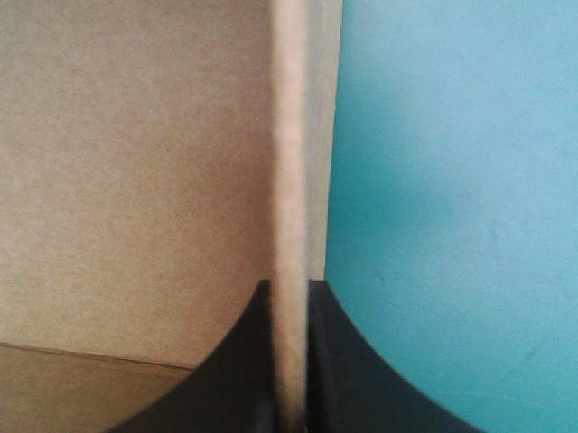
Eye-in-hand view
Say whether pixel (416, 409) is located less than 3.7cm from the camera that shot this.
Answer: No
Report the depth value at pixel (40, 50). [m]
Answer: Around 0.176m.
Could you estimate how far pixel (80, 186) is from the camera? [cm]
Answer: 18.3cm.
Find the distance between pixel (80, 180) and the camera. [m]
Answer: I'd say 0.182m.
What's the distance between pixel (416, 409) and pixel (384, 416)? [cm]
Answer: About 0.6cm apart.
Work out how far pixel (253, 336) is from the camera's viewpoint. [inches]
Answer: 3.5in or so.
